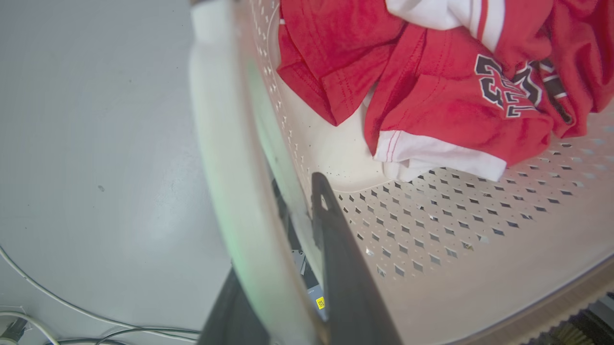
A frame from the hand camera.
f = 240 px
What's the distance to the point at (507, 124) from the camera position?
About 20.1cm from the camera.
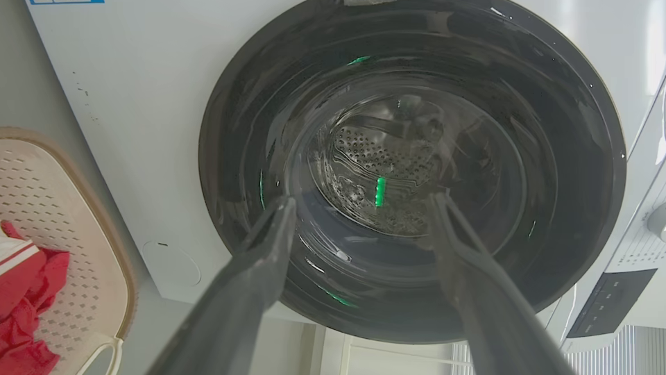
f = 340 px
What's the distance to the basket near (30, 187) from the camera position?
About 39.9cm from the camera.
